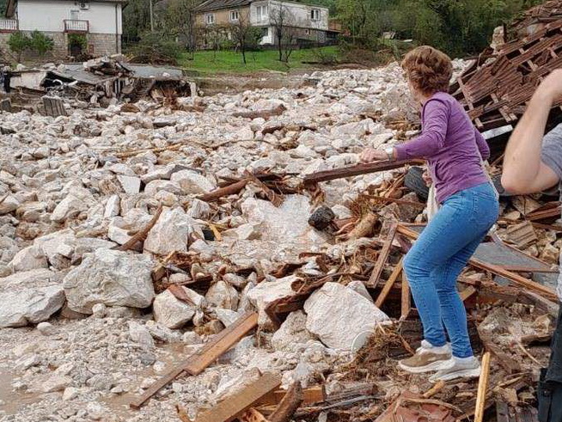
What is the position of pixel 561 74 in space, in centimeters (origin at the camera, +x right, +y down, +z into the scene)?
(95, -46, 225)

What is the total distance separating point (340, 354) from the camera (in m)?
4.46

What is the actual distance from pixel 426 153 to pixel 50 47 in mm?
42337

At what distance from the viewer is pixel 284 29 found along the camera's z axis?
154 ft

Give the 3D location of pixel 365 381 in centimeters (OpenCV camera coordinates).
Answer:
(51, 102, 399)

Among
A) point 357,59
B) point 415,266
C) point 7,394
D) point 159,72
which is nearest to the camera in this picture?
point 415,266

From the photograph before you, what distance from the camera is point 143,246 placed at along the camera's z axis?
697 centimetres

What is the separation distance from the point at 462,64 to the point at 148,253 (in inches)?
853

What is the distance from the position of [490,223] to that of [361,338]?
1.38 m

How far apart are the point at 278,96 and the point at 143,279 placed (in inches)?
570

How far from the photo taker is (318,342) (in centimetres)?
464

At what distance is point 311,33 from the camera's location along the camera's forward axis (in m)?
51.3

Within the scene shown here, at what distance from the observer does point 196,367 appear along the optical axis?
4636 mm

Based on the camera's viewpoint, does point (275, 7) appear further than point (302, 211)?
Yes

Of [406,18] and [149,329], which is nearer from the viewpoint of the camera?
[149,329]

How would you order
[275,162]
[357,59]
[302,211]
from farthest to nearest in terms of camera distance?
[357,59]
[275,162]
[302,211]

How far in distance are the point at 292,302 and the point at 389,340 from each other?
0.95 metres

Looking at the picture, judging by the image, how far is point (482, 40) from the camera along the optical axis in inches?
1402

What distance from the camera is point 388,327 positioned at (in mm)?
4500

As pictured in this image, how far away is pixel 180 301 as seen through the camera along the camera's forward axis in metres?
5.60

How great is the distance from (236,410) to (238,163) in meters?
6.94

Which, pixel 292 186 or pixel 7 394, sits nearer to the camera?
pixel 7 394

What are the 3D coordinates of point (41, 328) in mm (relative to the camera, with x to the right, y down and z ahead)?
(-1957, 963, 5458)
